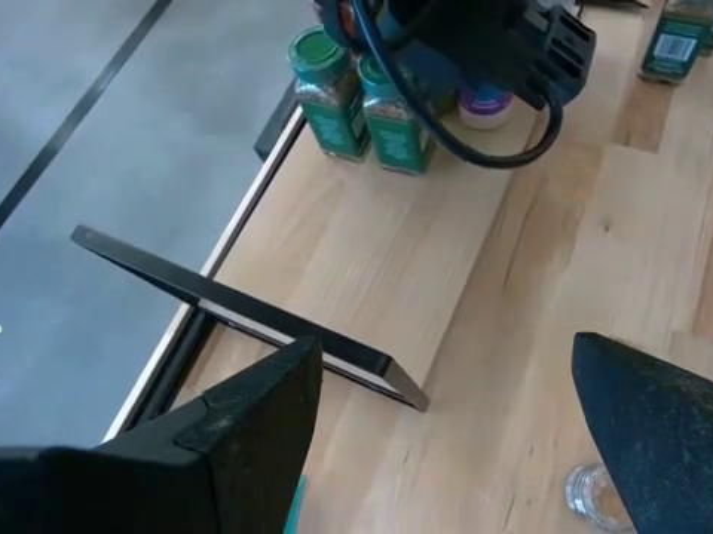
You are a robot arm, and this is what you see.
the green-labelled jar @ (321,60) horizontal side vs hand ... left
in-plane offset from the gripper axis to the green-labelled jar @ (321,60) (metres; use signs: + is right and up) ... -0.06, 0.08
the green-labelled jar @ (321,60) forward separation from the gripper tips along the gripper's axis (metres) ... 0.27
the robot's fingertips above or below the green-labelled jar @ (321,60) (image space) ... below
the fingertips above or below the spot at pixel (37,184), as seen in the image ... below
